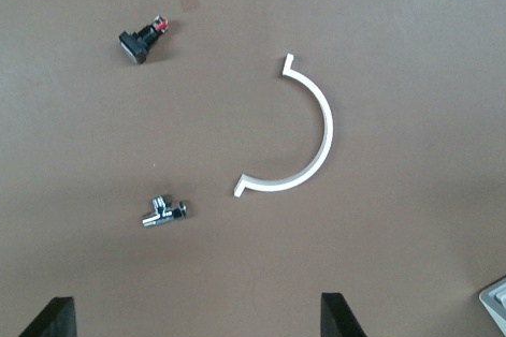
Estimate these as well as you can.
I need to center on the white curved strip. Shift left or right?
right
